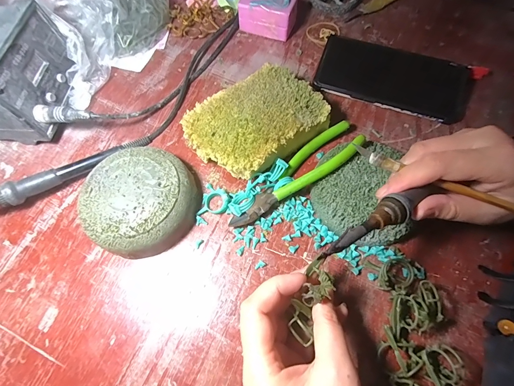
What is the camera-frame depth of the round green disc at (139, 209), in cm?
26.9
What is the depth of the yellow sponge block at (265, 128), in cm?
29.8
